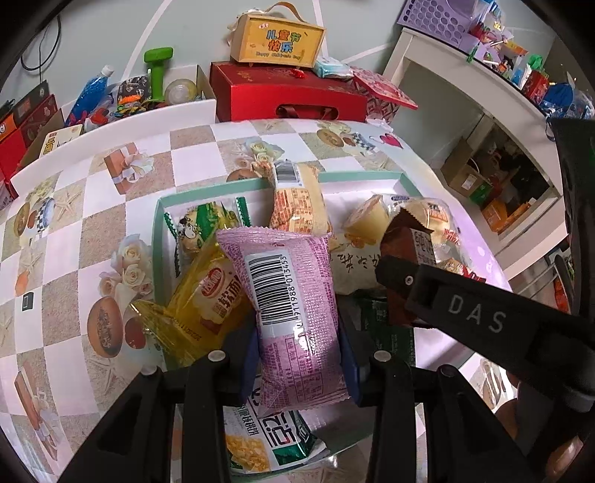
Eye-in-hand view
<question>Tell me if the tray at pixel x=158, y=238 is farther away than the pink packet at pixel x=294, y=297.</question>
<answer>Yes</answer>
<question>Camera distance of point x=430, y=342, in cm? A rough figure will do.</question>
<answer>18 centimeters</answer>
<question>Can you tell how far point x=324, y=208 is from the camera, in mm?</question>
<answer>165 millimeters</answer>
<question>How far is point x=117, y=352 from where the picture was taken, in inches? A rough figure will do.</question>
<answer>5 inches</answer>
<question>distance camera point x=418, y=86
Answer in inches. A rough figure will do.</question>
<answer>28 inches</answer>
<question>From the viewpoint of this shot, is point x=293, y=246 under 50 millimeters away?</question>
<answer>No</answer>
